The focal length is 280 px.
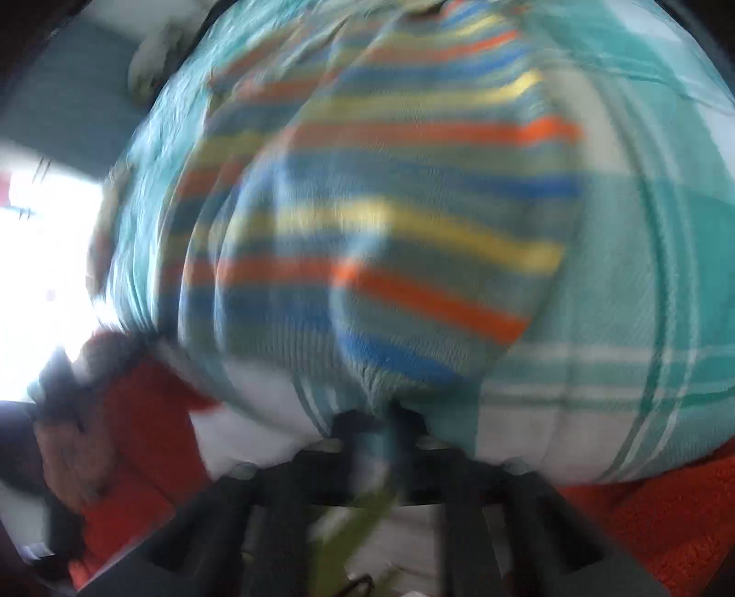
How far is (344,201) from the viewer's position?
0.12m

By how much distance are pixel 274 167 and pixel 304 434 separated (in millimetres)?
156

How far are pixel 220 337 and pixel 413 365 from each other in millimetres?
118

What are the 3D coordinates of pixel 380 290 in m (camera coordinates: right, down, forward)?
(0.003, -0.010, 0.110)

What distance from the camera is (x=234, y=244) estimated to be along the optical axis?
14.2 cm

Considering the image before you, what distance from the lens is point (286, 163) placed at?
0.13m

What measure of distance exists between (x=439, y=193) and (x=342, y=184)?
0.147 feet

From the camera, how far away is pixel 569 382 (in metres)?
0.09

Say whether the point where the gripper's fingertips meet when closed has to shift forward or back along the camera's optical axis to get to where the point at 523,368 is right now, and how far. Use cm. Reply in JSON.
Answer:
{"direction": "back", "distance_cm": 3.1}

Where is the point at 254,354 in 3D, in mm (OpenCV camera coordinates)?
(-66, 22, 150)

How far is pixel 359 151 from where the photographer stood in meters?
0.12

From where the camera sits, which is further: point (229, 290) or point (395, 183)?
point (229, 290)

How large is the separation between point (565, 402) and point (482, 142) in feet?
0.38

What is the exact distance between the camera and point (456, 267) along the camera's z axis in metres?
0.10

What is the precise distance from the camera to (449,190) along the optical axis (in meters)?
0.10

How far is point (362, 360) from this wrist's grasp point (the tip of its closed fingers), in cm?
2.5

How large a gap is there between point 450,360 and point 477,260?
1.57 inches

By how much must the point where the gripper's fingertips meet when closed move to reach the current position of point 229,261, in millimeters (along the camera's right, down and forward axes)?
(-81, -67, 13)

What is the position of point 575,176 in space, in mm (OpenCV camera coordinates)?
(86, -59, 86)

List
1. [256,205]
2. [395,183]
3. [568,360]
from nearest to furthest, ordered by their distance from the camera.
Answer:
[568,360] < [395,183] < [256,205]

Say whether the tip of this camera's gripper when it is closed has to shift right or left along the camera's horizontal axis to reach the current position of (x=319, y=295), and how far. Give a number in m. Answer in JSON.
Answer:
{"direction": "left", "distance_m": 0.025}

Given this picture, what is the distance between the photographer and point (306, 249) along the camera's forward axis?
0.13 meters

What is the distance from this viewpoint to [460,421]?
0.11 m

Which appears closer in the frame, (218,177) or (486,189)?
(486,189)

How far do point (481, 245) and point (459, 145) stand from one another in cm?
4.8

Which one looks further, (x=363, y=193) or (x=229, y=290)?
(x=229, y=290)

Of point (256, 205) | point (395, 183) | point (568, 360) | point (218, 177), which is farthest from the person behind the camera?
point (218, 177)
